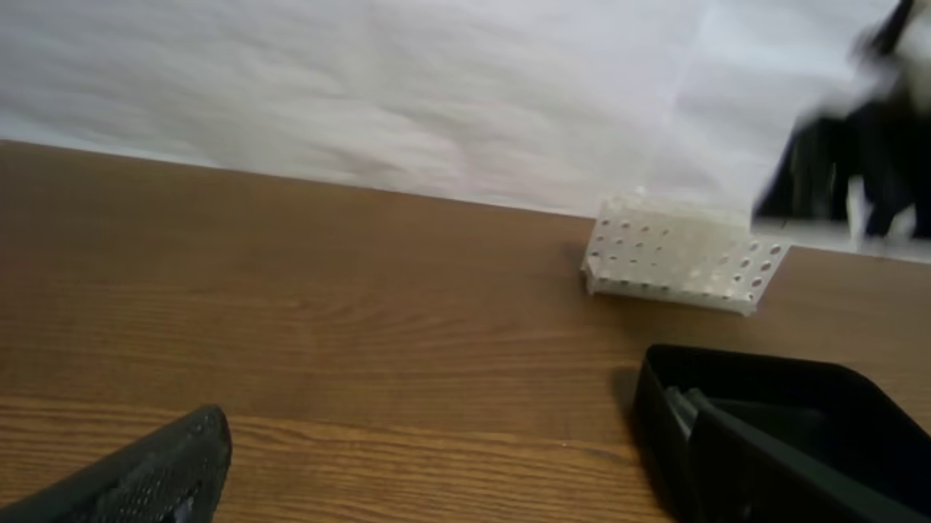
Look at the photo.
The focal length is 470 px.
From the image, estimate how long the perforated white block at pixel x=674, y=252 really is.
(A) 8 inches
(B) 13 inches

A

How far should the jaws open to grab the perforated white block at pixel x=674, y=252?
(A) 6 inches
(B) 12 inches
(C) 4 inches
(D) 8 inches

C

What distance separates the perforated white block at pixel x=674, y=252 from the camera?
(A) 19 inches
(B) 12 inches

A

